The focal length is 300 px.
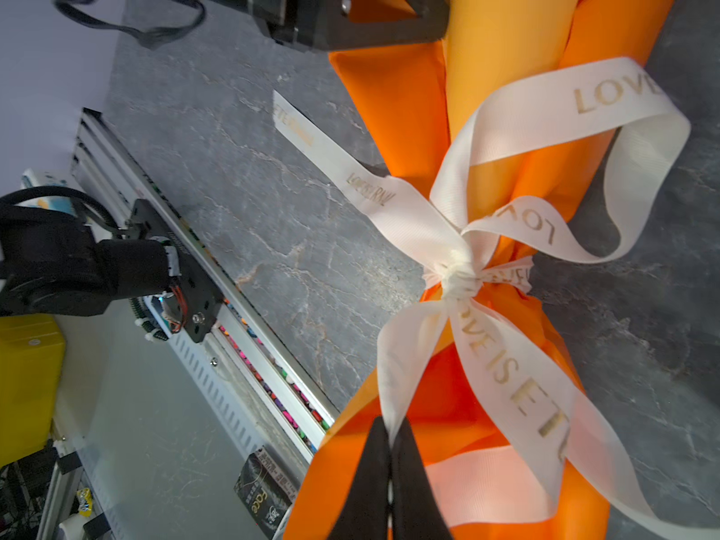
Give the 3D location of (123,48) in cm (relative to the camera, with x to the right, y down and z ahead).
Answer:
(-32.3, -28.6, 44.1)

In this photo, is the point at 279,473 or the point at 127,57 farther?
the point at 127,57

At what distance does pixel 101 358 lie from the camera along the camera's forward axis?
1.756 feet

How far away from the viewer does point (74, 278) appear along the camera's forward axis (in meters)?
0.291

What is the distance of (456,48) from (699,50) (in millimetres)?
122

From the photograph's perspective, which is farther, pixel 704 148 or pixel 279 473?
pixel 279 473

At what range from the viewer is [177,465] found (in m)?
0.432

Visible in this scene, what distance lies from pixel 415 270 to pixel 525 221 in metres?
0.101

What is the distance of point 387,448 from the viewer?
0.258 ft

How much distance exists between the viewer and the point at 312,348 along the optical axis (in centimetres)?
28.8

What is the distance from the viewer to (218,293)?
0.358m

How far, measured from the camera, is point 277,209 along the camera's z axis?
301 millimetres

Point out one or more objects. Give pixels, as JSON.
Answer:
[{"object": "knot", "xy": [456, 280]}]

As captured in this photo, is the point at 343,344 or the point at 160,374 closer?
the point at 343,344

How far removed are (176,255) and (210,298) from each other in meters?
0.072

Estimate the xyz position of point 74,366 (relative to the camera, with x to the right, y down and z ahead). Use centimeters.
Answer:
(-50.1, 15.9, 59.6)

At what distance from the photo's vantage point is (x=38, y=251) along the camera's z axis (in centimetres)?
27.8

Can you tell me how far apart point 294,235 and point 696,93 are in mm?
284
